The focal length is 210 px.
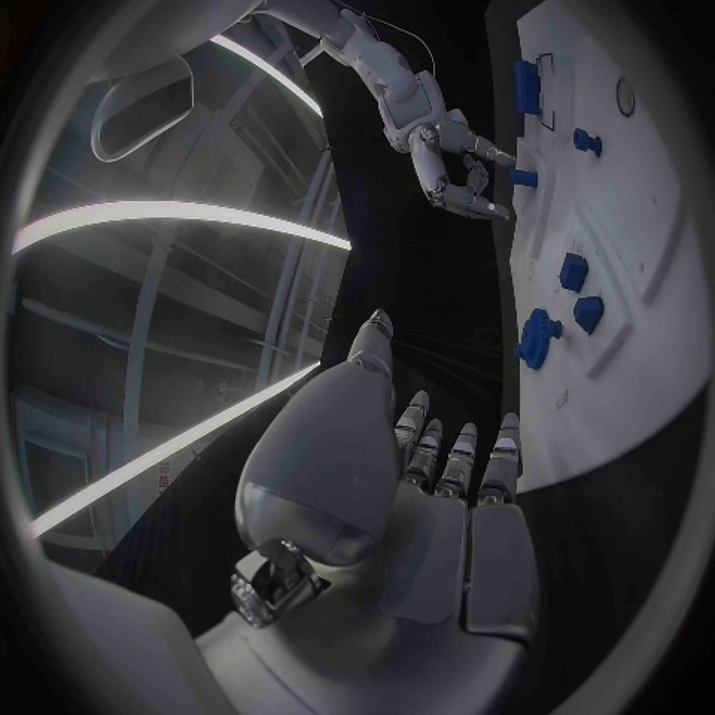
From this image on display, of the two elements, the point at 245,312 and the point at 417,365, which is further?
the point at 245,312

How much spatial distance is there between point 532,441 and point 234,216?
187.6cm

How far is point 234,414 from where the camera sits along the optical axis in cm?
152.0

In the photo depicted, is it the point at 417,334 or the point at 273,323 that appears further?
the point at 273,323

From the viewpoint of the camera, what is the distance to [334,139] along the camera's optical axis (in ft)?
3.87

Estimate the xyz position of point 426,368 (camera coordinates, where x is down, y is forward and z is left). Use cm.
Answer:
(4.3, 110.9, -37.9)

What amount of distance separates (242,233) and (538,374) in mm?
2585

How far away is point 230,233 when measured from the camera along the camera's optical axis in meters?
1.79

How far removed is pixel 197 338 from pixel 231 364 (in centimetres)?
46.4

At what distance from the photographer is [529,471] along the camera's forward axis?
0.16m

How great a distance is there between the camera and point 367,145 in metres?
1.10

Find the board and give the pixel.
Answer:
[656, 341]

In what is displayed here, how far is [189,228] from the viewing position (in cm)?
143.6

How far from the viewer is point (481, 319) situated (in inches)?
39.85

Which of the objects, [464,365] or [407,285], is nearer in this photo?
[464,365]

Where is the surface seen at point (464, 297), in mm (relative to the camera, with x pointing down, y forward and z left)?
(-299, 1100, -625)

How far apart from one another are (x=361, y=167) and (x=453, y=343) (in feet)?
3.93

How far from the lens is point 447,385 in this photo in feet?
3.32
